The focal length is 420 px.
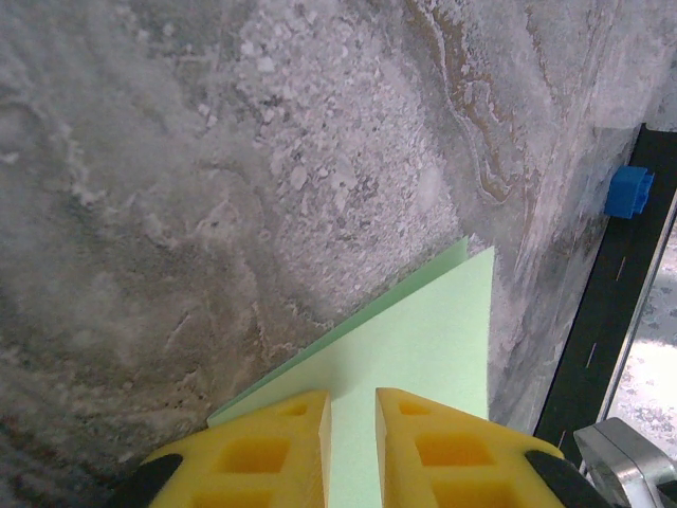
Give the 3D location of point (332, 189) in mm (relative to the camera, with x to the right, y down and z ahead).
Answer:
(-2, -13, 81)

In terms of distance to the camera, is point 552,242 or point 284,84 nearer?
point 284,84

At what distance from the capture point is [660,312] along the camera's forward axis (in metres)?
0.572

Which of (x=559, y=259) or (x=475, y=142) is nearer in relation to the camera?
(x=475, y=142)

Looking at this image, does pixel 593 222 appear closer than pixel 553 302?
No

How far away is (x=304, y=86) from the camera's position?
0.069 meters

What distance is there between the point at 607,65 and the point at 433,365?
0.200 m

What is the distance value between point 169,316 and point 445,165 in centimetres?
8.2

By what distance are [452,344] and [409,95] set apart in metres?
0.094

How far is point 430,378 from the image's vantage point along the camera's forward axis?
0.144 m

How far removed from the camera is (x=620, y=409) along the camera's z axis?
63.3 cm

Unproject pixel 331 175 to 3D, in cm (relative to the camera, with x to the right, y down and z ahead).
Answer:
(-0.2, -1.5, 8.0)

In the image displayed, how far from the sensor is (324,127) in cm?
7.5

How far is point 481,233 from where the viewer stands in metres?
0.147

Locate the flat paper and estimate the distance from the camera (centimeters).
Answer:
[424, 349], 13.4 centimeters

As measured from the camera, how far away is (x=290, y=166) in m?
0.072

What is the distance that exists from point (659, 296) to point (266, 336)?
667mm

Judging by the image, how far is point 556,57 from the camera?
160 mm
